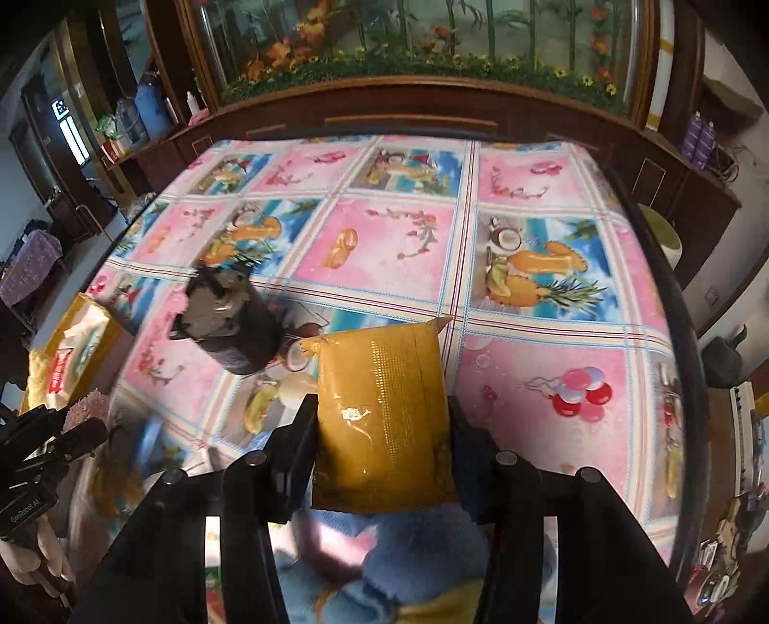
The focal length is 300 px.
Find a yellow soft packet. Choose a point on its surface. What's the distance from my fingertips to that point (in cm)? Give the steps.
Where the fingertips would meet: at (384, 407), depth ≈ 12.9 cm
Yellow soft packet: at (384, 413), depth ≈ 8.3 cm
Forward = object depth − fingertip depth = 8.3 − 12.9 = -4.6 cm
Right of the fingertips ≈ 0.0 cm
Down from the fingertips ≈ -1.1 cm
Total distance = √(forward² + right² + down²) = √((-4.6)² + 0.0² + (-1.1)²) = 4.7 cm
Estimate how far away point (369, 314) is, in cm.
19.5
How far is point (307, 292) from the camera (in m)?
0.212
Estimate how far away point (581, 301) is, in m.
0.176
